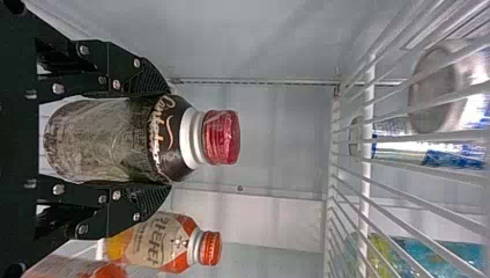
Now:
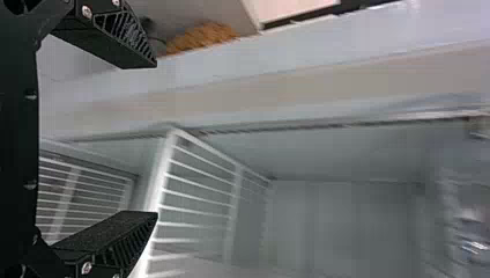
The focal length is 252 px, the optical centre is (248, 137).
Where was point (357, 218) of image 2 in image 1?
[271, 125]
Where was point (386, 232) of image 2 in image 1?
[299, 138]
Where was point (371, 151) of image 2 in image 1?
[289, 27]
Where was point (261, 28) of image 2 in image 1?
out of view
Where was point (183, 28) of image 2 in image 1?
out of view
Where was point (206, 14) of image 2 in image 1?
out of view
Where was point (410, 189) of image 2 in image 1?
[327, 92]
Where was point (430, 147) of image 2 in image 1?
[361, 20]
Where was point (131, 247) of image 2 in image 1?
on the gripper
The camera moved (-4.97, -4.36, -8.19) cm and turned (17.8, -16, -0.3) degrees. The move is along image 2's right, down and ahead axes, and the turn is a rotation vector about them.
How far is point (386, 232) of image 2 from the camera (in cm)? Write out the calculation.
In image 1: (299, 138)
Lens distortion: small
Without the rotation = (299, 138) rotated by (-17.8, 16, 0.3) degrees = (385, 225)
Disparity in y = 225 − 232 = -7 px, too small to triangulate
Depth by eye ≈ 45.2 cm
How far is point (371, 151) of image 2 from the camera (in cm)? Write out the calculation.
In image 1: (289, 27)
Lens distortion: small
Without the rotation = (289, 27) rotated by (-17.8, 16, 0.3) degrees = (361, 107)
Disparity in y = 107 − 151 = -44 px
Pixels from centre = 107 − 137 = -30 px
Depth = (focal length × move down − pixels from centre × move ahead) / disparity = (252 × (-4.36) − (-30) × (-8.19)) / (-44) = (-1098.72 − 245.7) / (-44) = -1344.42 / (-44) = 30.6 cm
